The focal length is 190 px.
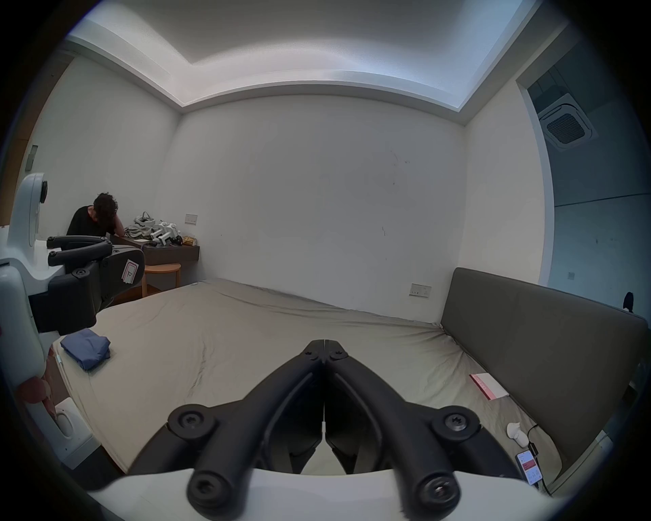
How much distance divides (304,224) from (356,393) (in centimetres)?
146.0

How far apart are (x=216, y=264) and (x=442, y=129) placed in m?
2.413

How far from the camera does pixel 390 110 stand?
1.309 metres

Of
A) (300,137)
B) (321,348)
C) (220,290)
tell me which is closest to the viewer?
(321,348)

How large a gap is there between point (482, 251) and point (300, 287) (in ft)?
4.580

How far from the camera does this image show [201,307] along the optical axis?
95.9 centimetres

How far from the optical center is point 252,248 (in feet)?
5.051

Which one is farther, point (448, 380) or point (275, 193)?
point (275, 193)

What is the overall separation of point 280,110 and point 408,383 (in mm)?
2202

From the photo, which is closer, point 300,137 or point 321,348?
point 321,348

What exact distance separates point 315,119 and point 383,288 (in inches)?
61.11

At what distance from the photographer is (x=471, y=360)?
2.662 feet

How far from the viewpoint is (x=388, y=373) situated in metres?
0.712

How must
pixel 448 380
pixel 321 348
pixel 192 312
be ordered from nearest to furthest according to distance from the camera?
pixel 321 348
pixel 448 380
pixel 192 312

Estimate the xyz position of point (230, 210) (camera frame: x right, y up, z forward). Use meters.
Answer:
(-0.842, 0.447, 1.542)

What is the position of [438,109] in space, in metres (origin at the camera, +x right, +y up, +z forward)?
(1.007, 1.351, 1.165)

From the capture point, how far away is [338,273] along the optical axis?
4.820ft

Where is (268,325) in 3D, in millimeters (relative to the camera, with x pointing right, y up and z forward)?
(-308, -346, 965)

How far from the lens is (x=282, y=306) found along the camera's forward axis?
1.273m

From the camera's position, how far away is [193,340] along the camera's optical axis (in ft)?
2.120

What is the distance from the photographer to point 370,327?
3.901 feet

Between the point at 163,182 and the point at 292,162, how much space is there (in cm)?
169.3

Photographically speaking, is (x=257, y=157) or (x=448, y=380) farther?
(x=257, y=157)
